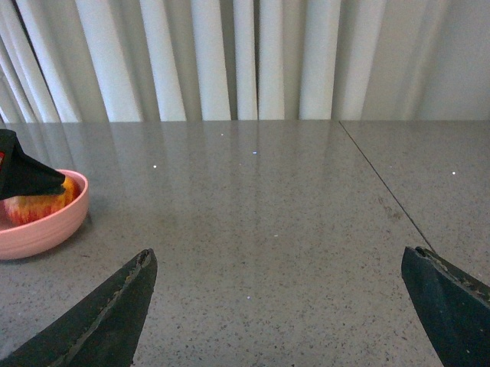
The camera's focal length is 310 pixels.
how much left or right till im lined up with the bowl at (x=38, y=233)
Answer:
20.2 centimetres to the left
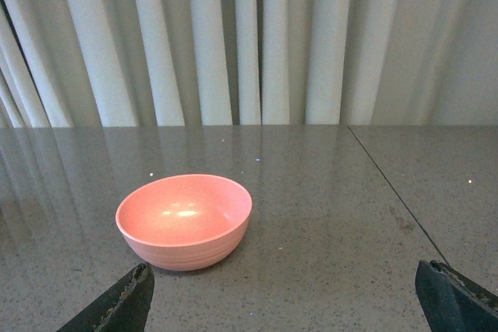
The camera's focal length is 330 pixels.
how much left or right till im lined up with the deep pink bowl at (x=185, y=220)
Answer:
8.4 centimetres to the left
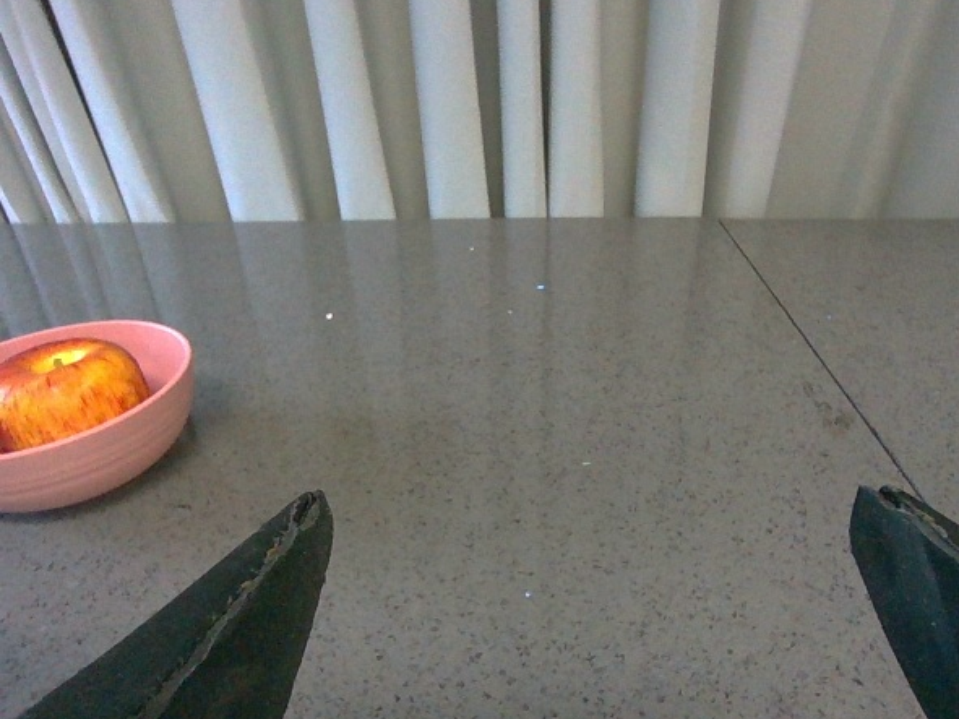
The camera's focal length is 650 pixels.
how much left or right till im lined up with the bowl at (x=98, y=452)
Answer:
19.7 centimetres to the left
